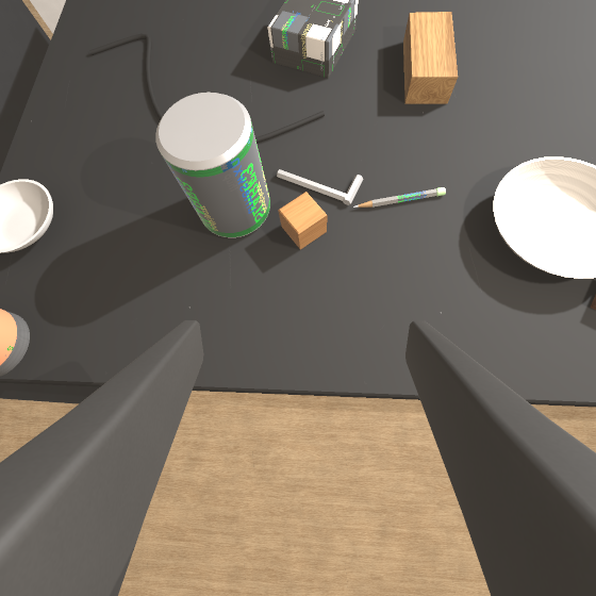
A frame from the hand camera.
Q: Given the block near x=429, y=58 and the surface at x=486, y=302, return the one farther from the camera.
A: The block near x=429, y=58
Q: In this picture, how far from the camera is the box near x=312, y=34?
A: 38.5 centimeters
Q: From the camera's point of view, is the hex key near x=324, y=188 or the can near x=216, y=162 farther away?
A: The hex key
Q: Along the viewing direction, how far away is the surface at x=31, y=200?
A: 38.6 centimeters
Q: What depth would a depth sensor at the camera report for the cube near x=303, y=220?
A: 32.2 centimeters
Q: What depth would a depth sensor at the camera report for the bowl near x=550, y=215?
A: 33.8 centimeters
